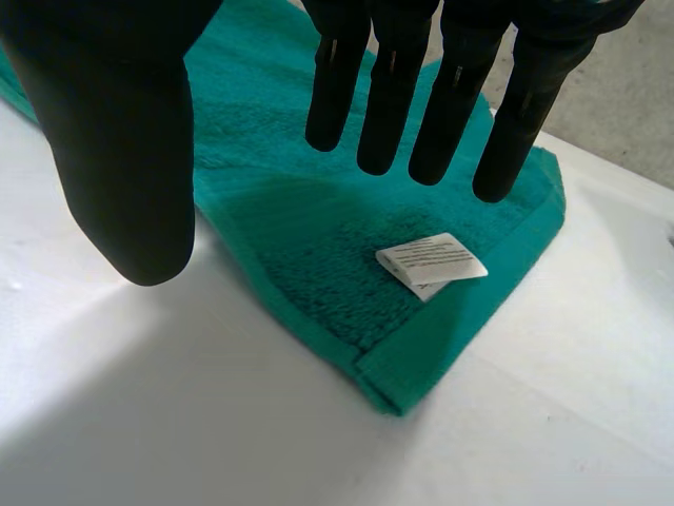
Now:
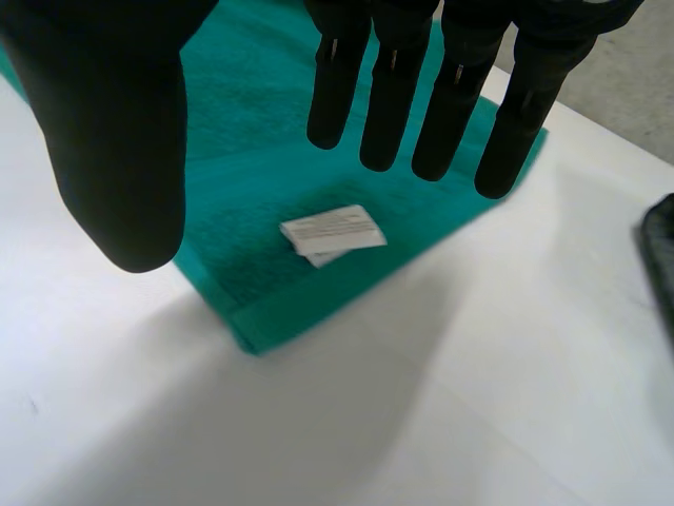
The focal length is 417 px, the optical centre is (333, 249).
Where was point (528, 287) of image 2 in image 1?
[631, 315]
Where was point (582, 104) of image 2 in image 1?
[560, 130]
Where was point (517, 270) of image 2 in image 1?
[613, 298]
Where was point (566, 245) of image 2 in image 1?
[632, 266]
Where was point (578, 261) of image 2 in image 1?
[652, 282]
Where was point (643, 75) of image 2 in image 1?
[614, 99]
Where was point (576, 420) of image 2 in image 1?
out of view
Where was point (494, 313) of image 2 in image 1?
[624, 350]
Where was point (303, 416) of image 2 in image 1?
out of view
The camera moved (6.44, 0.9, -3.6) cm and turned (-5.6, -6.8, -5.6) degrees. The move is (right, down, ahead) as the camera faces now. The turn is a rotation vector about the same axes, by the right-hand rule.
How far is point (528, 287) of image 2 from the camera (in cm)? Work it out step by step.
Same point in image 1: (631, 315)
Lens distortion: small
Without the rotation = (631, 315) rotated by (5.6, 6.8, 5.6) degrees = (701, 312)
Disparity in x = 701 - 528 = 173 px
Pixels from centre = 701 - 333 = 368 px
Depth = (focal length * move right - pixels from centre * move ahead) / disparity = (417 * 6.44 - 368 * (-3.6)) / 173 = (2685.48 - (-1324.8)) / 173 = 4010.28 / 173 = 23.2 cm
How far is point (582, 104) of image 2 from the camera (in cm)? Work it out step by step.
Same point in image 1: (560, 130)
Lens distortion: small
Without the rotation = (560, 130) rotated by (5.6, 6.8, 5.6) degrees = (652, 101)
Disparity in x = 652 - 582 = 70 px
Pixels from centre = 652 - 333 = 319 px
Depth = (focal length * move right - pixels from centre * move ahead) / disparity = (417 * 6.44 - 319 * (-3.6)) / 70 = (2685.48 - (-1148.4)) / 70 = 3833.88 / 70 = 54.8 cm
